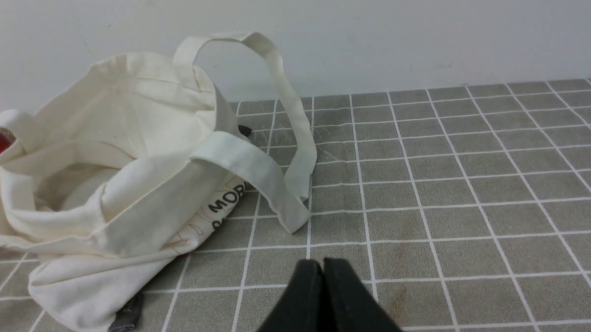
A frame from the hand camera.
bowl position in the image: No bowl in this image.
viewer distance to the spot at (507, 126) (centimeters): 48
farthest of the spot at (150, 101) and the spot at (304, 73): spot at (304, 73)
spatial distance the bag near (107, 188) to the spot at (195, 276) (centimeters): 9
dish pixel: Not visible.
